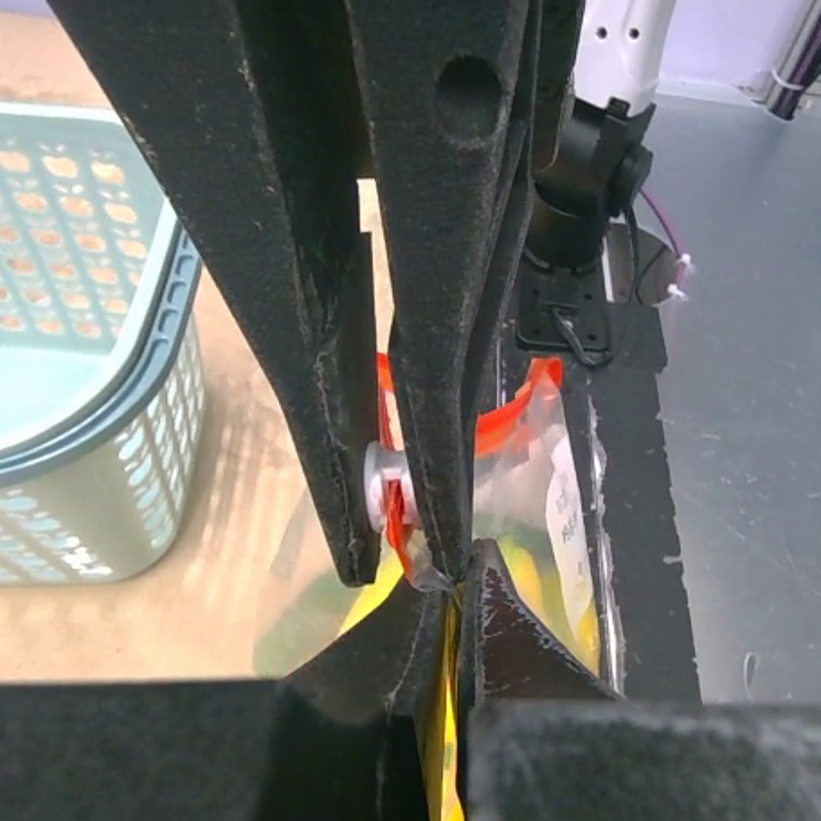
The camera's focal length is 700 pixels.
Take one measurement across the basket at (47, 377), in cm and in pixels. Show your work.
Actual size ~ 22.7 cm
Edges: (58, 108), (58, 582)
Apparent size = 582 - 108 = 474 px
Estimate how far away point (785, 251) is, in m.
0.603
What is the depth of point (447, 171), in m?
0.079
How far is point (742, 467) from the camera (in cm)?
47.3
